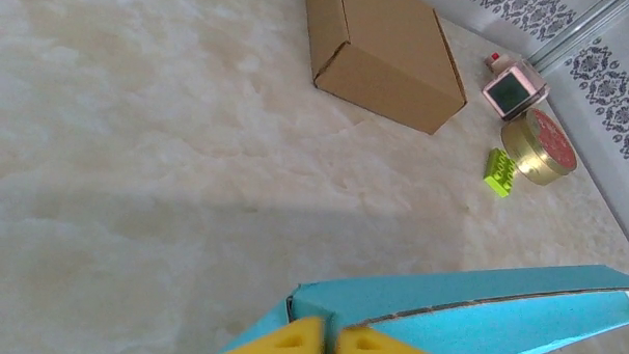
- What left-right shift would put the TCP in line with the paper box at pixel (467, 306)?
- Right 41mm.
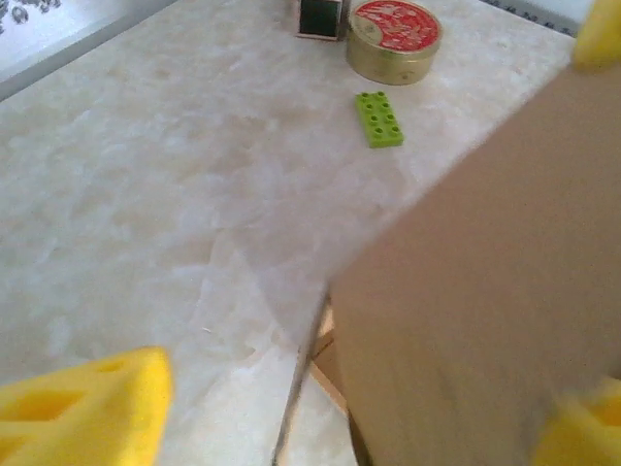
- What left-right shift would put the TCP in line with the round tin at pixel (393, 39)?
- Right 67mm.
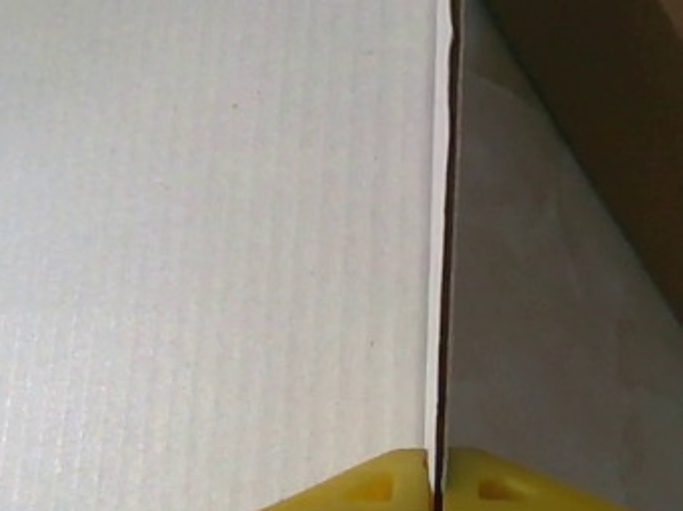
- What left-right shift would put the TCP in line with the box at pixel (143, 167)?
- Left 50mm.
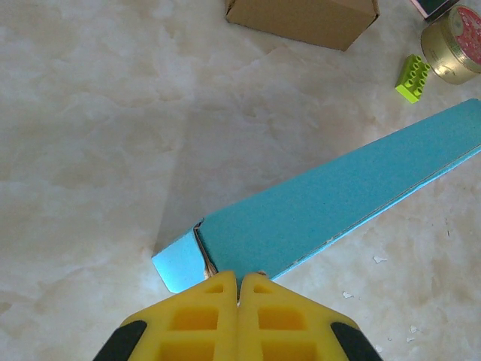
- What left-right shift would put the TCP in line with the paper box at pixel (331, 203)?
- Right 38mm.
